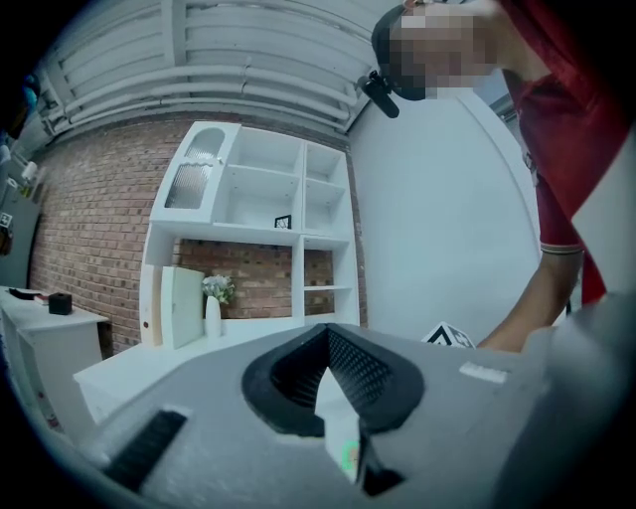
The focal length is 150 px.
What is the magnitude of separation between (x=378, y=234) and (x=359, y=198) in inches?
16.91

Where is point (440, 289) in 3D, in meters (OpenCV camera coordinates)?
(0.622, 0.192, 0.658)

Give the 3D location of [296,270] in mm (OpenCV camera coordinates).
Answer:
(-126, 88, 735)

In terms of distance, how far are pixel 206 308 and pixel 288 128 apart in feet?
5.383

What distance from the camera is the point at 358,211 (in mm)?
1309

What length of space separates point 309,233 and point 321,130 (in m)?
1.401

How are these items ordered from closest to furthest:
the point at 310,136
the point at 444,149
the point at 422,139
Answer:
the point at 444,149, the point at 422,139, the point at 310,136

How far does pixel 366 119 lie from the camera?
1215mm

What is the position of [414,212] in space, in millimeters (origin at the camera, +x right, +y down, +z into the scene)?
(571, -253, 825)

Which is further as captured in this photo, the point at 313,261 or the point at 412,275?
the point at 313,261

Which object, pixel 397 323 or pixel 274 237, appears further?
pixel 397 323

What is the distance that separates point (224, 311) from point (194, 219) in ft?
1.758

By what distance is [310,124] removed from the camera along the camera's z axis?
1.326m

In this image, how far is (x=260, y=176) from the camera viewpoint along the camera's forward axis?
72.4 cm

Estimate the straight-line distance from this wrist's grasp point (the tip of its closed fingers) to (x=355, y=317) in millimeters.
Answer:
697

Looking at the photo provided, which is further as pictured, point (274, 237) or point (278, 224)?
point (278, 224)

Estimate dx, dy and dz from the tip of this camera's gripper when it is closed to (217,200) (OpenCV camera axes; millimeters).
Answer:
(-487, -295, 474)

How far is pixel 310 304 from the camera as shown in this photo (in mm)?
954

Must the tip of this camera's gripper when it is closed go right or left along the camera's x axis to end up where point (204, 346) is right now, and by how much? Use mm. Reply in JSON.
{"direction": "left", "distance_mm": 501}

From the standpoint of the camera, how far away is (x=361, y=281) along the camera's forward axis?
1.166 metres

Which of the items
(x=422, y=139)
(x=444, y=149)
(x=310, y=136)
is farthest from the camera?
(x=310, y=136)

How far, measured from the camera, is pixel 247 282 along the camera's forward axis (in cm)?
83.4

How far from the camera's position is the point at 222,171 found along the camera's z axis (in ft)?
1.909

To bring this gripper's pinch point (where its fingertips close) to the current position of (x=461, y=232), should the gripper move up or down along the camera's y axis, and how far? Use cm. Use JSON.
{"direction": "up", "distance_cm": 15.6}

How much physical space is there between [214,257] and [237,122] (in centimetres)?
125.1

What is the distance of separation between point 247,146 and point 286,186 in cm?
42.7

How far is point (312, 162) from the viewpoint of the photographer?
102.0 cm
